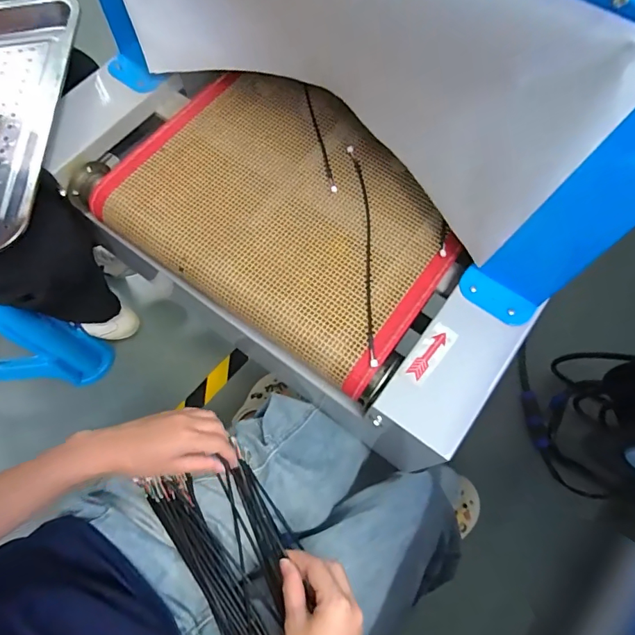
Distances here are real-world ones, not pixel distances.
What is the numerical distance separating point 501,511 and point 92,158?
104.4 cm

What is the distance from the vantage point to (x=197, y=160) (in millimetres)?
550

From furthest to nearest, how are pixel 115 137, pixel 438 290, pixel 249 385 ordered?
pixel 249 385 → pixel 115 137 → pixel 438 290

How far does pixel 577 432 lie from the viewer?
3.225 ft

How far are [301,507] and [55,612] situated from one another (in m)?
0.261

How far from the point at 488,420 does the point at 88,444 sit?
90.2 centimetres

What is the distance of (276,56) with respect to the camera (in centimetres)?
50.2

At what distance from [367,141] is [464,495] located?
2.365ft

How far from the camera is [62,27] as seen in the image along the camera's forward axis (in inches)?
23.73

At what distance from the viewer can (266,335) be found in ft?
1.594

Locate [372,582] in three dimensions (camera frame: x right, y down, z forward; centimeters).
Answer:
(5.8, 28.0, 45.7)

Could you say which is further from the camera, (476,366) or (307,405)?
(307,405)

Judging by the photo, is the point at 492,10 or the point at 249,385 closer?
the point at 492,10

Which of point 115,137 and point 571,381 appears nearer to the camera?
point 115,137

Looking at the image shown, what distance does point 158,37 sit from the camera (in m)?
0.536

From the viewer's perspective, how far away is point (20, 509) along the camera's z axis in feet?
1.206

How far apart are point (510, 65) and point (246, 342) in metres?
0.837

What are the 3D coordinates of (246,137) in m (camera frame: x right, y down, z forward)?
(-0.090, -0.227, 0.562)

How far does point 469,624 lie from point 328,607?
89.0 centimetres

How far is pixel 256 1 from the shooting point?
0.444 meters

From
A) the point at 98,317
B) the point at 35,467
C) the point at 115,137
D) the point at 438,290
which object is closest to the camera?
the point at 35,467

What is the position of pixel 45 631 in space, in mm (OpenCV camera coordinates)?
(-202, 233, 314)

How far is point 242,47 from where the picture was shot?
0.510 metres
